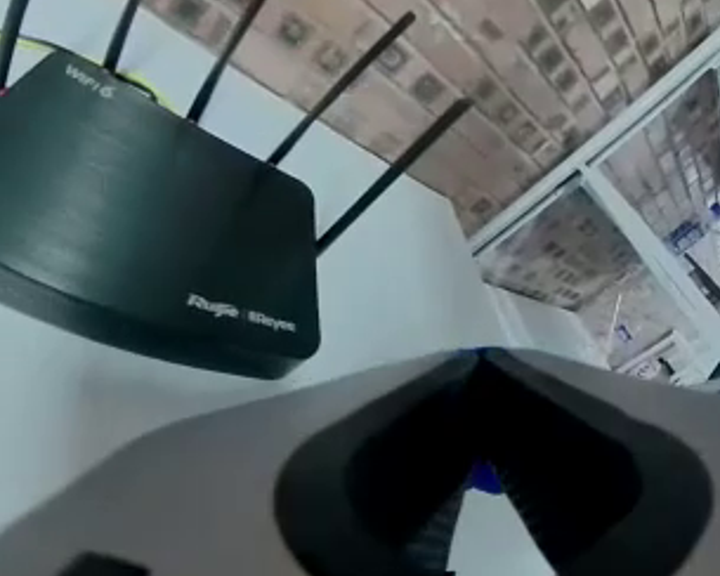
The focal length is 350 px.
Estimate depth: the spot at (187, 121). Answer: Approximately 0.276 meters.
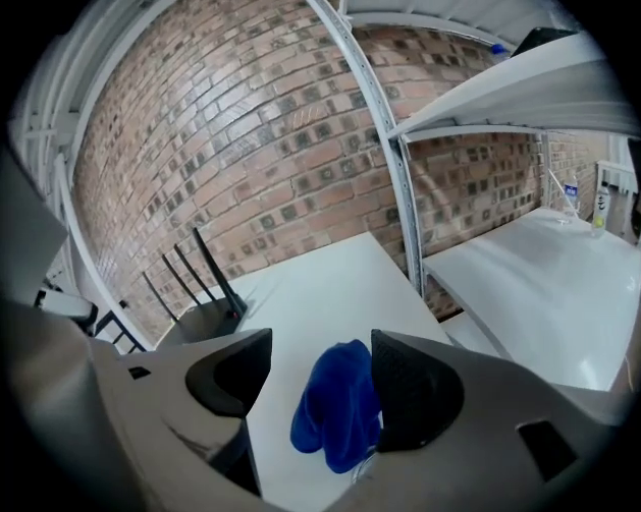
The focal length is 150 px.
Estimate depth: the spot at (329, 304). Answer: Approximately 0.271 meters.
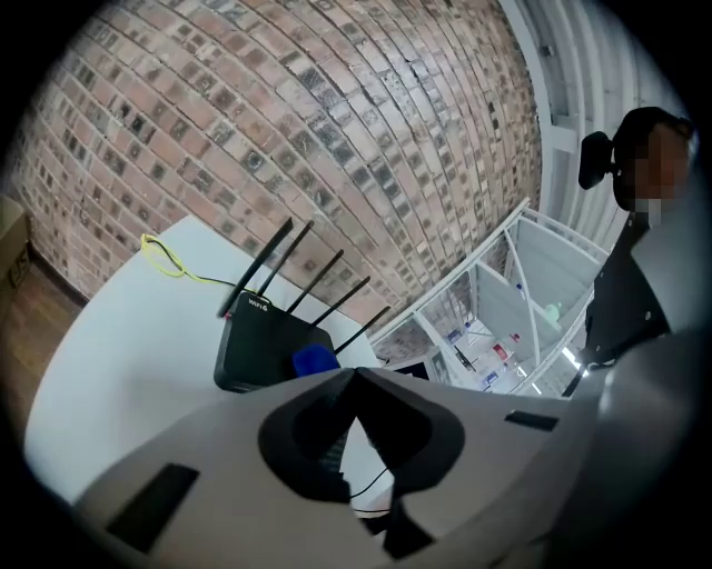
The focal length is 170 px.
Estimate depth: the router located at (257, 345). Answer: Approximately 0.233 meters.
